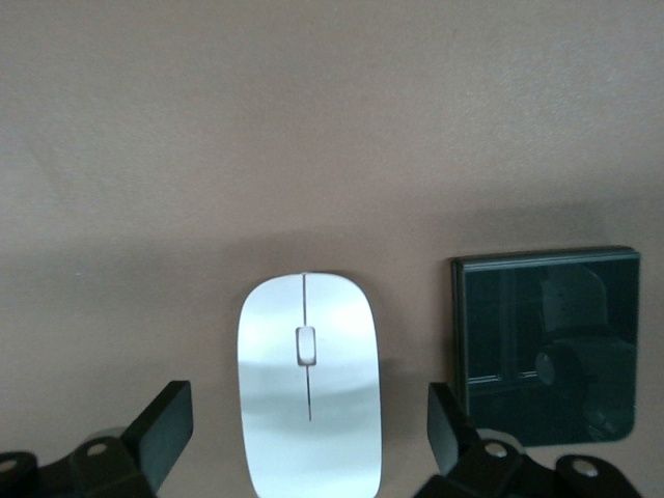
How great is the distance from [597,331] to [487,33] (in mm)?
130

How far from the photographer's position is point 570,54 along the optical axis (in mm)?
162

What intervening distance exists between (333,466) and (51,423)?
0.442 feet

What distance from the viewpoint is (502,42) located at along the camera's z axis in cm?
16.2

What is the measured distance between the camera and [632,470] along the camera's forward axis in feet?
0.619

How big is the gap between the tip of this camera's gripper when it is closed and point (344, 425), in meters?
0.017

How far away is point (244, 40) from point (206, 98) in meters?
0.028

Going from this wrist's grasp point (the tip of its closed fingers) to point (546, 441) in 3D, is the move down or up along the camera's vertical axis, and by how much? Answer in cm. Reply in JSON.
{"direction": "down", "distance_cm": 1.9}

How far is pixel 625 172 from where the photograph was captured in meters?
0.169

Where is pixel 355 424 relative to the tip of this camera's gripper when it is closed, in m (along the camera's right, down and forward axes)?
(0.019, 0.008, 0.001)

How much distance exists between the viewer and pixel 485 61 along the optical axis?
0.163m

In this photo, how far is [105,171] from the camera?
17.0 centimetres

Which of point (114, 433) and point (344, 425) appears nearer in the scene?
point (344, 425)

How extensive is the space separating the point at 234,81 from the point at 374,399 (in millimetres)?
143

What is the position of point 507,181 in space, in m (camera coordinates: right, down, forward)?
(0.073, -0.031, 0.170)

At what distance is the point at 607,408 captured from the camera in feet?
0.556

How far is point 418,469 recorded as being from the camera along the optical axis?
189 millimetres

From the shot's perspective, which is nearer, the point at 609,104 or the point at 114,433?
the point at 609,104

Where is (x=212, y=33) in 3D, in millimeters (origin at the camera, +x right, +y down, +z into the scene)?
(-50, -89, 162)

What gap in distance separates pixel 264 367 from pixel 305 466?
0.154 feet

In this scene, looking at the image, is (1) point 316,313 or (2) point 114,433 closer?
(1) point 316,313

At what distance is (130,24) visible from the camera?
0.162 m

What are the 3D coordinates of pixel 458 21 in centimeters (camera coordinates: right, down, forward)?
(5.0, -9.4, 16.1)

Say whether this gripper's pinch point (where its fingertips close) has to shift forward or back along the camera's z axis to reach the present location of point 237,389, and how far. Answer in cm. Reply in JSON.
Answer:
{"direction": "forward", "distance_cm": 2.0}

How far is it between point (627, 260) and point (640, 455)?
99 mm
